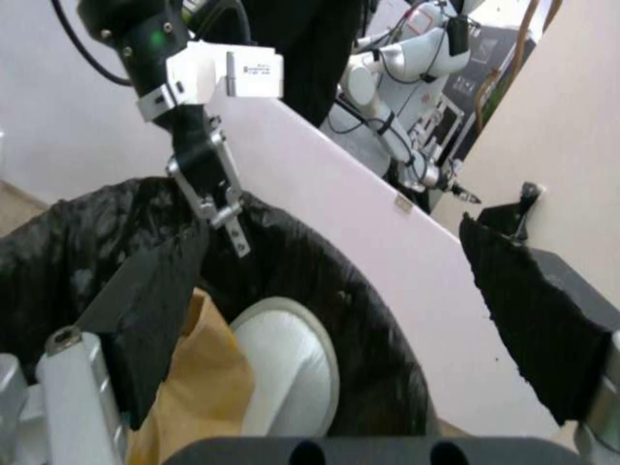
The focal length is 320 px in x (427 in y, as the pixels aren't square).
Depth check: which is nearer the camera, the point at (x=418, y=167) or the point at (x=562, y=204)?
the point at (x=418, y=167)
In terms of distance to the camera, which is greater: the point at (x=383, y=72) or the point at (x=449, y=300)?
the point at (x=383, y=72)
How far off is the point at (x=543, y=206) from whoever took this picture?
about 1377 millimeters
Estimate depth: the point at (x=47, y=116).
about 635 millimeters
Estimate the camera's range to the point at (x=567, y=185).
about 1309 millimeters
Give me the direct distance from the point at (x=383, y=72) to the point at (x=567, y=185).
about 911 millimeters
